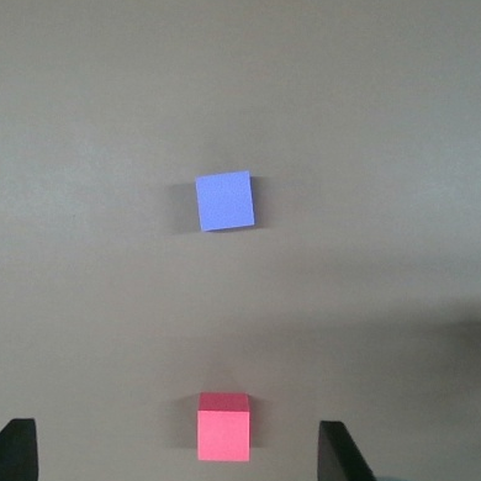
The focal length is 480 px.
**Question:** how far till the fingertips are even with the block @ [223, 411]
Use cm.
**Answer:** about 38.3 cm

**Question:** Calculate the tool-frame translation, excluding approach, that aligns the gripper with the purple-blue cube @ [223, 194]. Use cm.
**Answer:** right by 2.8 cm and up by 11.1 cm

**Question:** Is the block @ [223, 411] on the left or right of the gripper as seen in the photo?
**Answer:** right

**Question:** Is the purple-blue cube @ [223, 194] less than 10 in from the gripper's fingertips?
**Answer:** no

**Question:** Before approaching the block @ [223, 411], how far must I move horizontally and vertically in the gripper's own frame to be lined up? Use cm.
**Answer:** right by 2.9 cm and down by 13.9 cm

